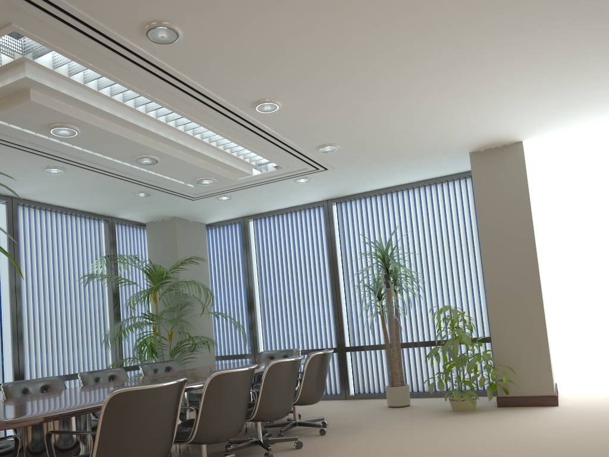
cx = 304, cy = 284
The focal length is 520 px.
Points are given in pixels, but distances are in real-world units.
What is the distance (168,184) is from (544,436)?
4993 mm

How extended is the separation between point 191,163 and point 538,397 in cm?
456

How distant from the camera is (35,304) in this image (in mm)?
6704

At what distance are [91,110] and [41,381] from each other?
2619mm

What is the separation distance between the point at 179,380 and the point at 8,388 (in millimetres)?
2337

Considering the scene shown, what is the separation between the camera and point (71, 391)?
172 inches

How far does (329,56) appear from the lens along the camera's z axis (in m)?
3.80

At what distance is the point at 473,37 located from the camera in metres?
3.71

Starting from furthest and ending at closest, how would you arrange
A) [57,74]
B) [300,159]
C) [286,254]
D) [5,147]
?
[286,254] → [300,159] → [5,147] → [57,74]

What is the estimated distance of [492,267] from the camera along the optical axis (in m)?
6.18

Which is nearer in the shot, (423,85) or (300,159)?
(423,85)

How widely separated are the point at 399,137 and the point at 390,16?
7.54 feet

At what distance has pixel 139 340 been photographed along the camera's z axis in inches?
300

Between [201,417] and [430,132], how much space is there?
3.74 meters

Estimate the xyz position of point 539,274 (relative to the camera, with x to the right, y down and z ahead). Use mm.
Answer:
(2688, -111, 5994)

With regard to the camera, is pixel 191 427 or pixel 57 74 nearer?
pixel 57 74

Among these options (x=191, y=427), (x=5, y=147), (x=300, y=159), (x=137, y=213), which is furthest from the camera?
(x=137, y=213)

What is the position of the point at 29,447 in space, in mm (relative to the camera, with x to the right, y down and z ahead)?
(-1896, 1126, 3615)

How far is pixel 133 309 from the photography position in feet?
24.7

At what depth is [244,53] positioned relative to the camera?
3660 millimetres

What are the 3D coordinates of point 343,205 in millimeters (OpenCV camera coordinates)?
(599, -1211, 8068)

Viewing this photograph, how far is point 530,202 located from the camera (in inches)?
245
